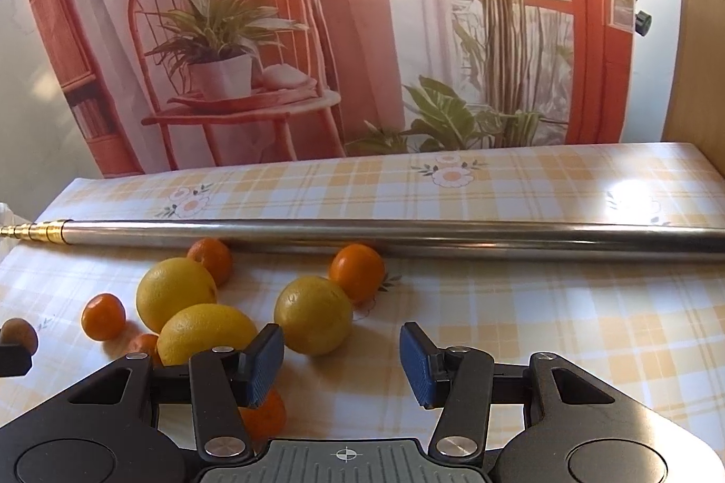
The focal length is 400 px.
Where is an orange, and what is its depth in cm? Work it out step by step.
Pixel: (358, 271)
Edges: (339, 251), (377, 289)
Size in the image = √((377 - 339)² + (289 - 251)²) = 54 px
Physical size ≈ 3.5 cm
Distance from the camera = focal length × physical size / size in the image = 400 × 3.5 / 54 = 25.9 cm
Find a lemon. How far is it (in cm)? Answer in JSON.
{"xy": [197, 328], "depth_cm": 20.7}
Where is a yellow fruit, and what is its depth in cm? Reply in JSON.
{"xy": [174, 285], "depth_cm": 24.0}
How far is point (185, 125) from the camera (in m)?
0.782
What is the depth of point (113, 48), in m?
0.672
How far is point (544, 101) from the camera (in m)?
0.539
